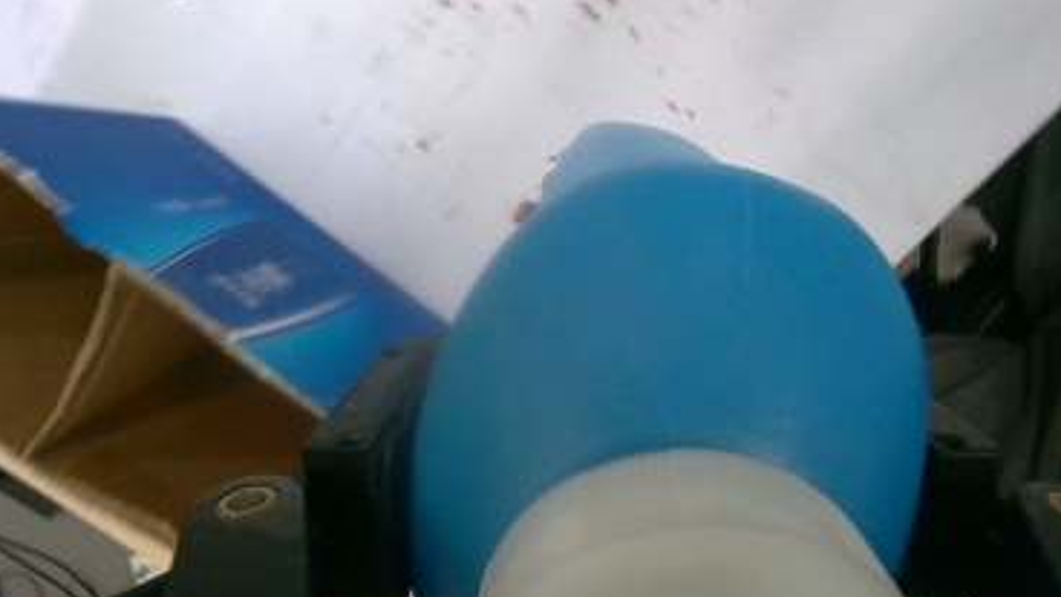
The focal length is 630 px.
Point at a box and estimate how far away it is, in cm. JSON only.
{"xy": [185, 298], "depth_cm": 23.1}
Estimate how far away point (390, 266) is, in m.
0.386
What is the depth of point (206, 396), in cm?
33.9
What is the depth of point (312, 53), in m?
0.350
